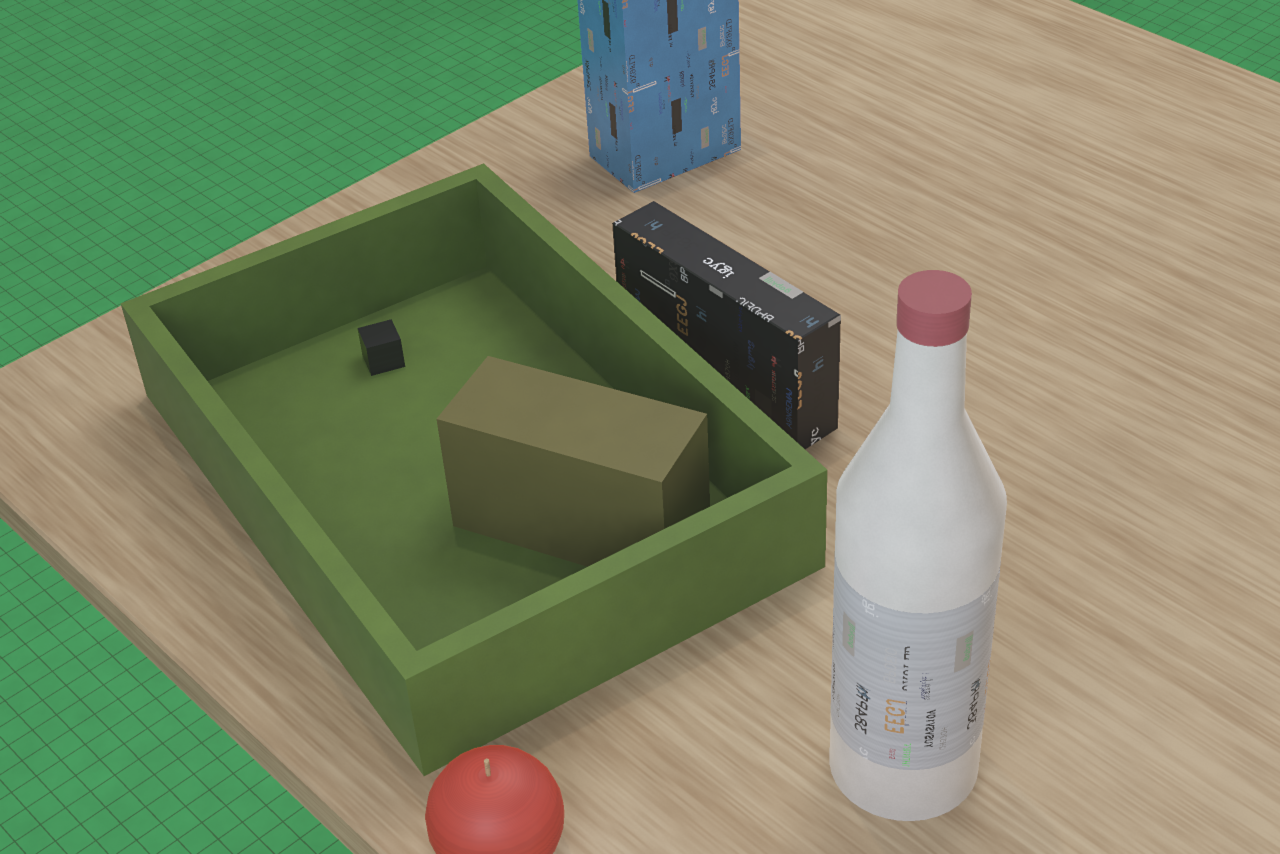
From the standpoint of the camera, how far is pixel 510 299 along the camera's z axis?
1.286m

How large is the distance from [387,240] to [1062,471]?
46.0 cm

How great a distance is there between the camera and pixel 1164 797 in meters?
0.952

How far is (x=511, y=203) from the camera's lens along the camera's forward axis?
124.5cm

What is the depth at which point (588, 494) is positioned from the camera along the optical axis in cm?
105.1

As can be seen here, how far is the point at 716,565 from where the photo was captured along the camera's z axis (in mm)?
1027

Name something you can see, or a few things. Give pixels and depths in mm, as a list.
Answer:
- cube [381, 347]: 1220 mm
- box [736, 318]: 1139 mm

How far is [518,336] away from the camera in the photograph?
49.42 inches

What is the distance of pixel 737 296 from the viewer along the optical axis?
1.133m

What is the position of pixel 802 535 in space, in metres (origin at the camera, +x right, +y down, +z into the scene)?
(0.090, 0.060, 1.056)

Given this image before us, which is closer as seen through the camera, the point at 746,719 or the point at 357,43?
the point at 746,719

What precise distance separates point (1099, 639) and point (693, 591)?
222 millimetres

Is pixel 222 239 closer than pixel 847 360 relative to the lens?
No

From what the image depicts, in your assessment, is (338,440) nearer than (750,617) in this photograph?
No

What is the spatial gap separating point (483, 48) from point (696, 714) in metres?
2.404

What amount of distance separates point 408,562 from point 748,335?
242 millimetres

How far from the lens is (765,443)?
3.469 feet

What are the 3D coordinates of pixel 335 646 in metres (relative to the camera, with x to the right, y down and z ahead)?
(-0.167, 0.120, 1.043)
